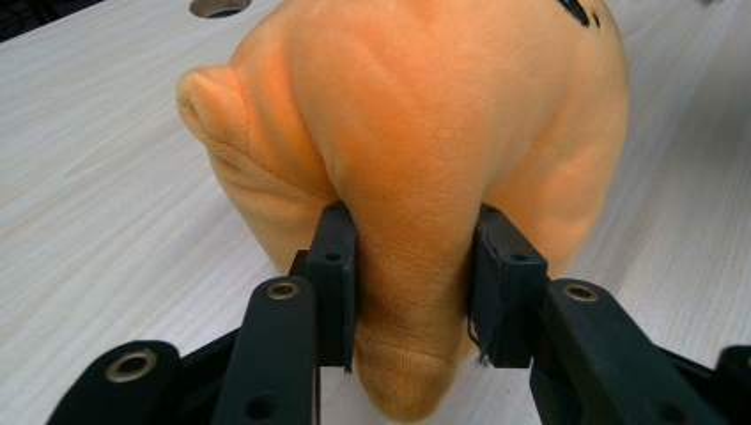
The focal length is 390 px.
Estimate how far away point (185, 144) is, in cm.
21.5
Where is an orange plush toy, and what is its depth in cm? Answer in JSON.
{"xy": [413, 108], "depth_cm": 7.5}
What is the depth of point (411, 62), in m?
0.075
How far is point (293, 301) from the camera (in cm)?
6.5
